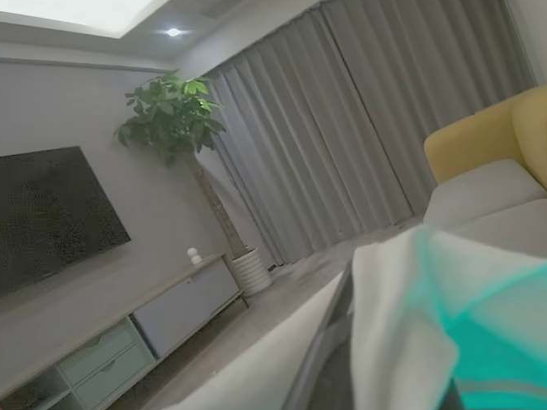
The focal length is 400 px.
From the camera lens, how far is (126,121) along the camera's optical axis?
3497 mm

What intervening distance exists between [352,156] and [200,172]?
1349mm

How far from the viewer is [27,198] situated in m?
2.638

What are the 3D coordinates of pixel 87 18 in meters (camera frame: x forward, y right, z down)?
(3.245, -1.279, -1.313)

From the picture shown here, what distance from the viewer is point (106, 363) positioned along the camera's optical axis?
227.2 centimetres

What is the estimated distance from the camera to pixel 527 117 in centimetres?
162.8

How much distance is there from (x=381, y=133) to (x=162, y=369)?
2.534m

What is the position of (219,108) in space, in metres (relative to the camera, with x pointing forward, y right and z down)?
(3.778, -0.450, -0.838)

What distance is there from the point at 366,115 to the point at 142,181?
1.917 metres

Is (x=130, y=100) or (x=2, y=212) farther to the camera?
(x=130, y=100)

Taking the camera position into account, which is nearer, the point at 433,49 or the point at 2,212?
the point at 2,212

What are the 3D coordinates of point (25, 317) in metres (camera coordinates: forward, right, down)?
(2.391, -1.280, 0.599)

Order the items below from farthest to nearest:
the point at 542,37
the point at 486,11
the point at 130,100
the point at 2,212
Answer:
the point at 130,100 > the point at 486,11 > the point at 2,212 > the point at 542,37

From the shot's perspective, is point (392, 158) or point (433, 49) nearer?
point (433, 49)

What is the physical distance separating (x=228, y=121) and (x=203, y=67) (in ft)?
1.702

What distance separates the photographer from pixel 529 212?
1.155m

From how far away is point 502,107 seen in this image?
7.607 feet

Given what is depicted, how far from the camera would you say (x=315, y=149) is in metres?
3.826

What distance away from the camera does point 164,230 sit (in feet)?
10.962

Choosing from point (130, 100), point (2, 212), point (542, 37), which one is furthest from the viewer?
point (130, 100)

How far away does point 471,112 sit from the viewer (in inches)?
124.55

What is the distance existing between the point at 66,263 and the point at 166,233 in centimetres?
83.0

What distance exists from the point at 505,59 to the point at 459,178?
58.34 inches
